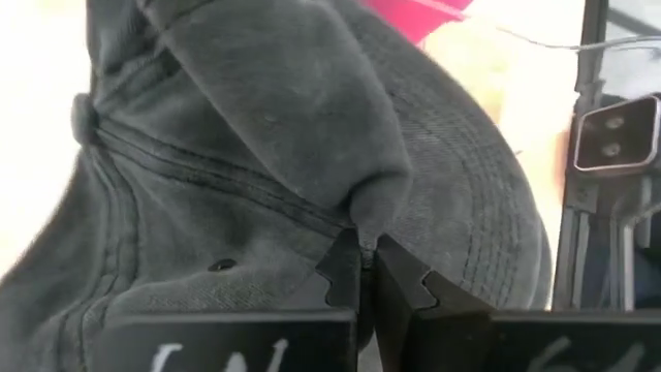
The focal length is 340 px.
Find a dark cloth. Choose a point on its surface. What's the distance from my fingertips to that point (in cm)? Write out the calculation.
Where the fingertips would meet: at (364, 247), depth ~ 11.0 cm
Dark cloth: at (276, 129), depth ~ 11.6 cm
Ahead = object depth - fingertip depth = 11.6 - 11.0 = 0.6 cm
Right of the fingertips ~ -3.0 cm
Down from the fingertips ~ -3.9 cm
Straight-line distance = sqrt(ahead**2 + right**2 + down**2) = sqrt(0.6**2 + (-3.0)**2 + (-3.9)**2) = 5.0 cm
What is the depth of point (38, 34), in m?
0.166
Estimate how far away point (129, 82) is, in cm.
13.0
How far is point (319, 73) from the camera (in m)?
0.113
